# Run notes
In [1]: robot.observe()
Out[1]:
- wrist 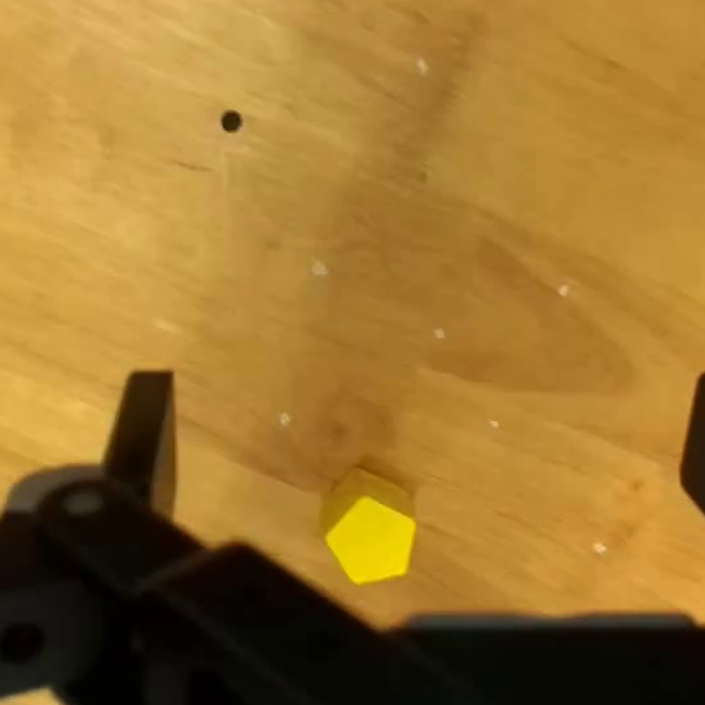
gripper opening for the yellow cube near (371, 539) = 4 centimeters
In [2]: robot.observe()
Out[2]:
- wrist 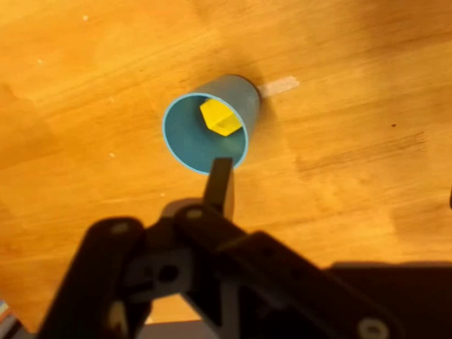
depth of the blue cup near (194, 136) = 39 centimeters
